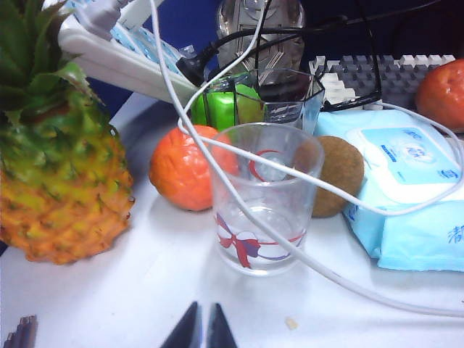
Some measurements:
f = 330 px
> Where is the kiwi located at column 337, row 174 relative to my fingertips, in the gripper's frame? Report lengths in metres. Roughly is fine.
0.09m right; 0.05m down; 0.17m forward
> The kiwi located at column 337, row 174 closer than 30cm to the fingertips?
yes
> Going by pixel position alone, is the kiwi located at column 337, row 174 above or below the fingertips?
above
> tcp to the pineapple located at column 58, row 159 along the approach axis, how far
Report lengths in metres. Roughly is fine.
0.12m
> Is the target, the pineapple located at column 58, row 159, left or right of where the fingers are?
left
